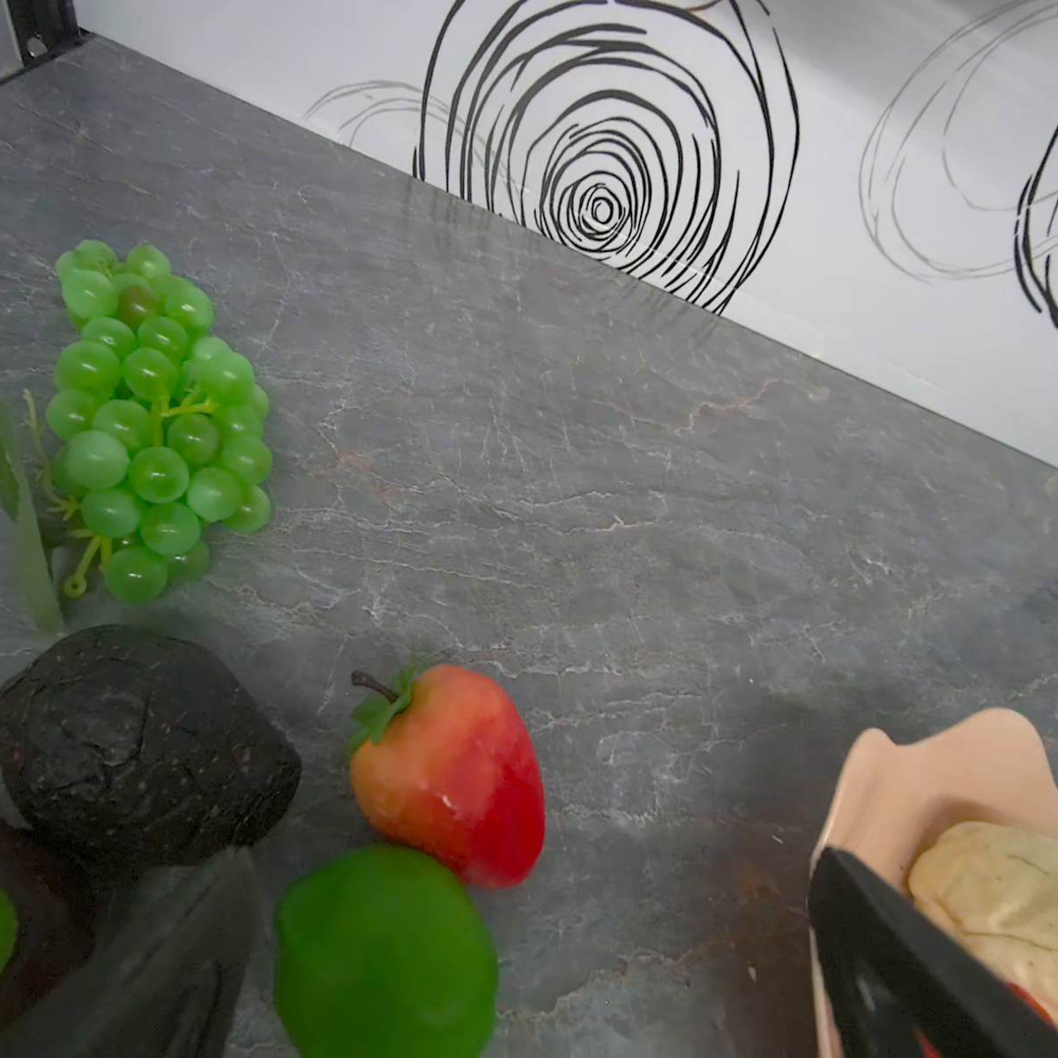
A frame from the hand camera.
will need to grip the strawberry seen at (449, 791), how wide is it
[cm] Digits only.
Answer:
6.2
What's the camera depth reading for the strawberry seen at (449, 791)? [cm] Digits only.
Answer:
18.3
